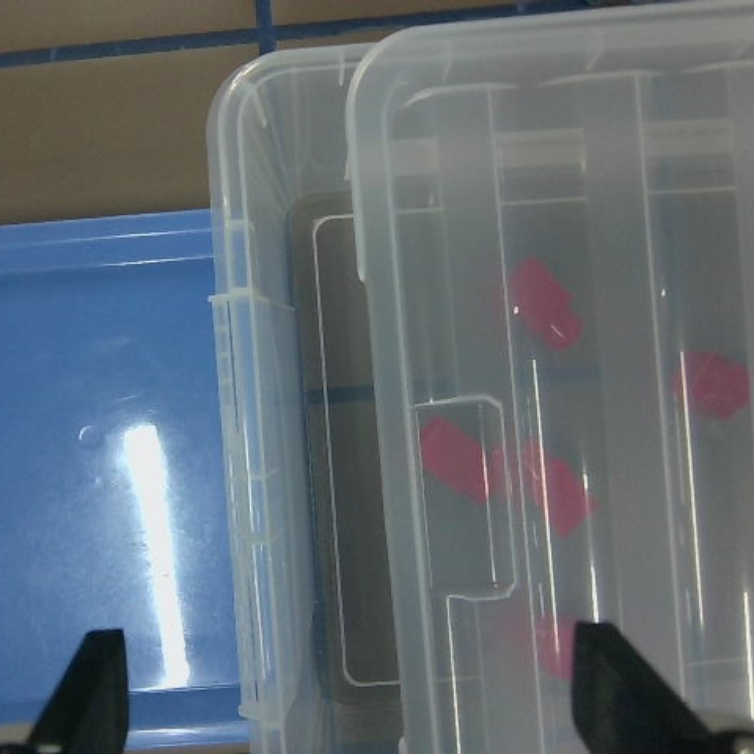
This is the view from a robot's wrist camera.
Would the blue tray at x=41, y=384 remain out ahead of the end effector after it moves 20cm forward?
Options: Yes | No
Yes
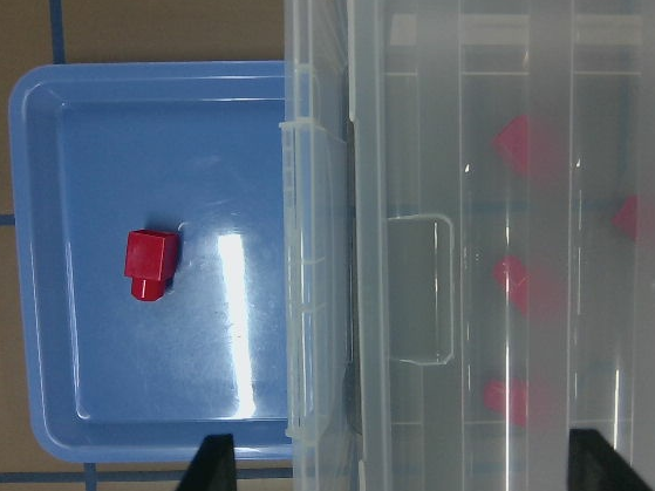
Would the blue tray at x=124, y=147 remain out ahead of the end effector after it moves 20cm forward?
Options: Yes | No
Yes
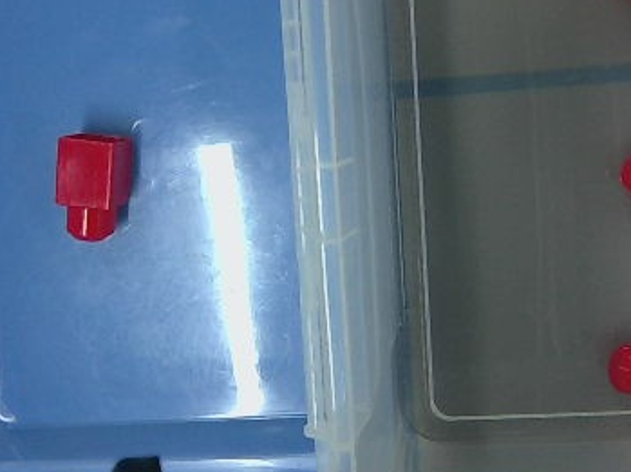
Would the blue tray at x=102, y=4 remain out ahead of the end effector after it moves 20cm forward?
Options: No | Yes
Yes
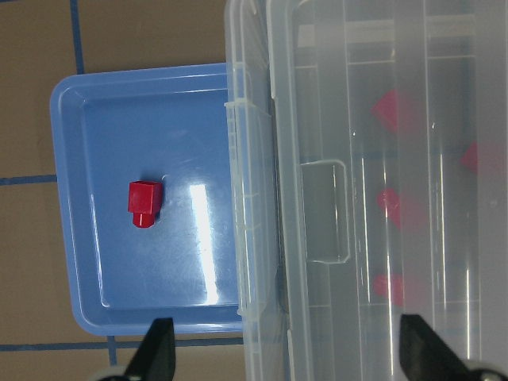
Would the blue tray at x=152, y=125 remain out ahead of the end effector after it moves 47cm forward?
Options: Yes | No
No
